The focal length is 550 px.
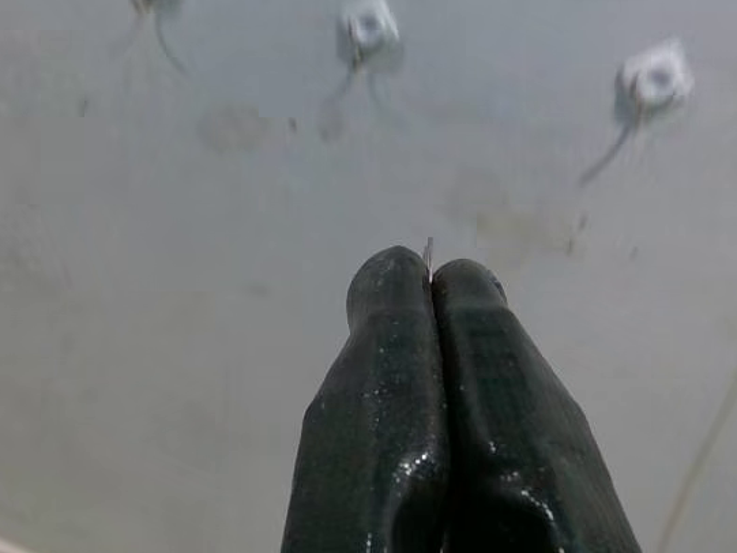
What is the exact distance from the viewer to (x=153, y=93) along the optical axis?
567 mm

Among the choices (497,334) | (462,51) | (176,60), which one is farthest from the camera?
(176,60)

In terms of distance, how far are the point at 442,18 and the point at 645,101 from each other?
179 mm

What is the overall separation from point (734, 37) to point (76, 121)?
2.062ft

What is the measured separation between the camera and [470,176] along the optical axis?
0.495m

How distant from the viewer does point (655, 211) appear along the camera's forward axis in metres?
0.456

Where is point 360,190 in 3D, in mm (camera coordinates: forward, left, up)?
(531, 7, 83)

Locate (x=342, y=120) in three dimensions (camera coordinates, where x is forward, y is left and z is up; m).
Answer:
(0.514, 0.024, 0.145)

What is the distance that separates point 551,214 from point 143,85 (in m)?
0.423

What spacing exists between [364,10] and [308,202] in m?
0.184

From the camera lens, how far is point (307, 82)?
51.2cm

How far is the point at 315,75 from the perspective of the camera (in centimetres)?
50.8

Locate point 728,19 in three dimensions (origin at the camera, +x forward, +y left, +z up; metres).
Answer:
(0.399, -0.270, 0.193)

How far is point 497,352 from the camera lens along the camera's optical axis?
0.220 ft

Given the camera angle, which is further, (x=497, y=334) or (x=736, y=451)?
(x=736, y=451)

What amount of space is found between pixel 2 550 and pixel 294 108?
89.6 cm

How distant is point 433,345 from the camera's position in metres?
0.070

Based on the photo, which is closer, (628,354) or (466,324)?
(466,324)

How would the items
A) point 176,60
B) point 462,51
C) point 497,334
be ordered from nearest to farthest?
point 497,334 → point 462,51 → point 176,60

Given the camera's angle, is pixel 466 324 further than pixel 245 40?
No

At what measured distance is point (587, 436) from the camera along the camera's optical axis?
0.206ft

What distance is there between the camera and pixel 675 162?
1.441 feet

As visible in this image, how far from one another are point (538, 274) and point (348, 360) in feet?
1.523
